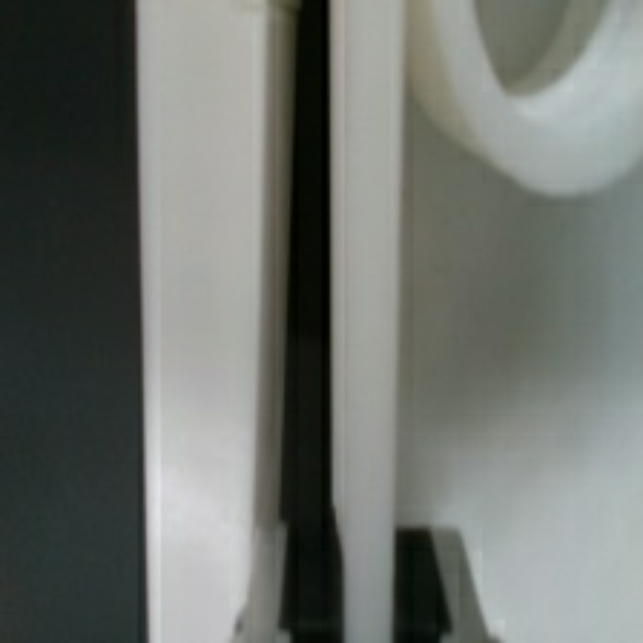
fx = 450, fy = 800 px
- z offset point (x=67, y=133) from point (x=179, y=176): 27 mm
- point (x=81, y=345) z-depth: 111 mm
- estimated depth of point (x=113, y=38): 99 mm
